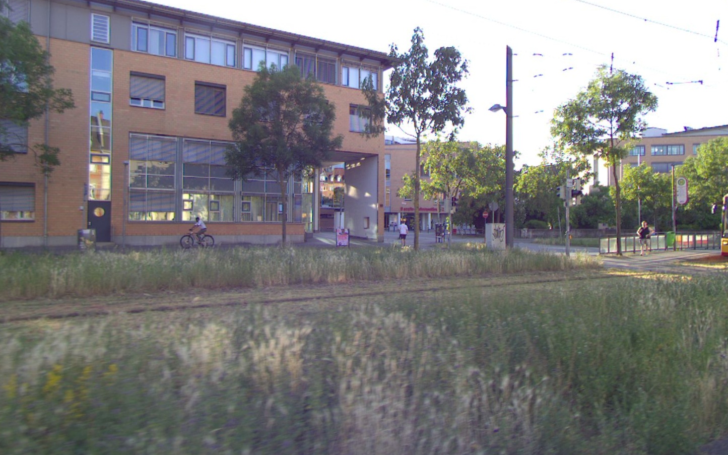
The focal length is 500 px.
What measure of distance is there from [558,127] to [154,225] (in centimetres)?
2339

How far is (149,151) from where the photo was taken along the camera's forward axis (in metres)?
29.7

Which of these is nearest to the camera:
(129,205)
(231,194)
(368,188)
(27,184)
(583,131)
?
(583,131)

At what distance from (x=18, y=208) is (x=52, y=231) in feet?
6.62

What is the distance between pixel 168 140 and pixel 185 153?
48.9 inches

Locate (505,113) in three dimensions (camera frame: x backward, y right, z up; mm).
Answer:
(-20042, 5720, 4427)

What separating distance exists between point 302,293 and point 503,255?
27.9 ft

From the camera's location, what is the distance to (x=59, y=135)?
2730 cm

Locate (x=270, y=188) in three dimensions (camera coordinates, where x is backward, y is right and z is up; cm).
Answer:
(-3395, -642, 260)

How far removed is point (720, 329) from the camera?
17.3 feet

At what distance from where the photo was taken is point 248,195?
33.2 m

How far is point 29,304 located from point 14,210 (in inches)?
864

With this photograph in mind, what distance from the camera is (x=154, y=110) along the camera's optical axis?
97.9 feet

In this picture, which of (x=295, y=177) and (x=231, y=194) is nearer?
(x=295, y=177)

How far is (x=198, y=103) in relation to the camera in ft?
118

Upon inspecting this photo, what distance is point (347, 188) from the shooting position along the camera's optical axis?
42127 millimetres

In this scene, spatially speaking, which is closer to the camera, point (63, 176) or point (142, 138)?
point (63, 176)

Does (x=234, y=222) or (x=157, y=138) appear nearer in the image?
(x=157, y=138)

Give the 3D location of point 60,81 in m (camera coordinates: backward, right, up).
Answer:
(-27.21, -16.89, 7.79)

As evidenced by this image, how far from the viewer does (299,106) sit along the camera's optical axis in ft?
84.2

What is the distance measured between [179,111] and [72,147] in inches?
248

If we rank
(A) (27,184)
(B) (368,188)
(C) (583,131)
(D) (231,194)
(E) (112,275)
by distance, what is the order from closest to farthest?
(E) (112,275)
(C) (583,131)
(A) (27,184)
(D) (231,194)
(B) (368,188)

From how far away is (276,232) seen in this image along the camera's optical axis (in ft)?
112
